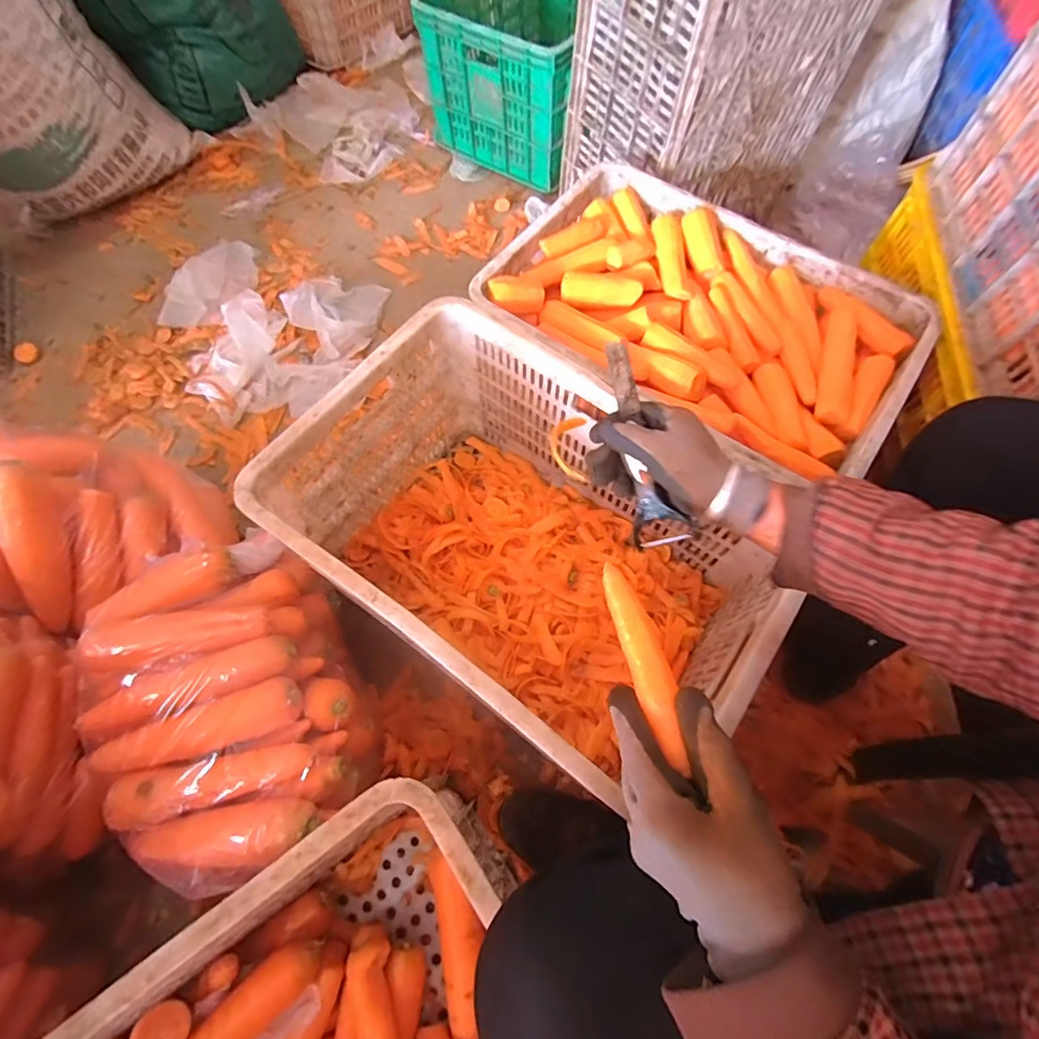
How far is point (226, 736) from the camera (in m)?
0.469
